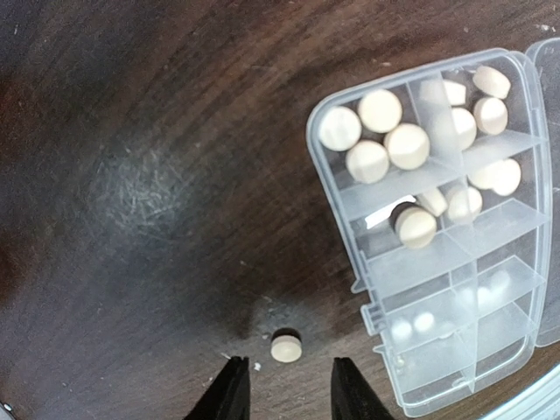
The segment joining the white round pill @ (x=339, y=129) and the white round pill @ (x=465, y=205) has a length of 4.1 cm.
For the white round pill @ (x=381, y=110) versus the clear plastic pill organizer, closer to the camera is the white round pill.
